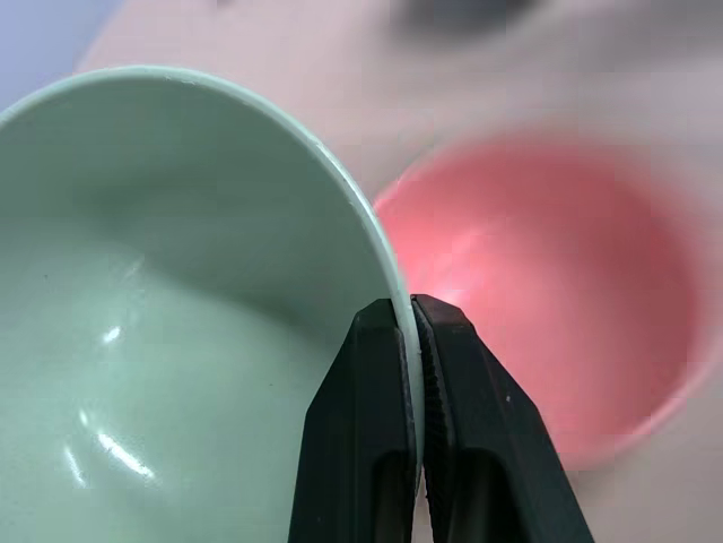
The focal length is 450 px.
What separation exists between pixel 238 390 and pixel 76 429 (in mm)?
52

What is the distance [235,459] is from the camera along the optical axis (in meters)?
0.122

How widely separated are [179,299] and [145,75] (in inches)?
2.60

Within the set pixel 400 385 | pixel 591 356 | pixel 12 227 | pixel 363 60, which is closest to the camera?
pixel 400 385

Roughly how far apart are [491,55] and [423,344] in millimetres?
296

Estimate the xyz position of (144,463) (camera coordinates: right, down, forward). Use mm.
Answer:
(-63, 55, 127)

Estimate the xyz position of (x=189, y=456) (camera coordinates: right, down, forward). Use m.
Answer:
(-0.049, 0.052, 0.125)

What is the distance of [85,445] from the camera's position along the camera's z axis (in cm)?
12.9

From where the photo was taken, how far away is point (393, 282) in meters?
0.080

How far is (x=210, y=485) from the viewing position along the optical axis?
0.402 ft

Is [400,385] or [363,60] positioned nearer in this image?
[400,385]

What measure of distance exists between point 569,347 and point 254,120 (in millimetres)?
175

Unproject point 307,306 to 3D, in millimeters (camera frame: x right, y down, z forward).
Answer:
(-14, 8, 116)

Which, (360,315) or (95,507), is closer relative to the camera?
(360,315)

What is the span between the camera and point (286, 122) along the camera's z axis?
8.0cm

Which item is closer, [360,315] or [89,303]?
[360,315]

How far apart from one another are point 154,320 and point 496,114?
23.6cm

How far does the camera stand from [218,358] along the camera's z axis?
0.411ft

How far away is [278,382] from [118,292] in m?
0.058

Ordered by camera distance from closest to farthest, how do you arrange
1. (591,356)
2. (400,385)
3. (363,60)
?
(400,385)
(591,356)
(363,60)

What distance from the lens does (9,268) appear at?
123 mm

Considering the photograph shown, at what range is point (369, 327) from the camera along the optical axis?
0.243 ft

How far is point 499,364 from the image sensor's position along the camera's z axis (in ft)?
0.226
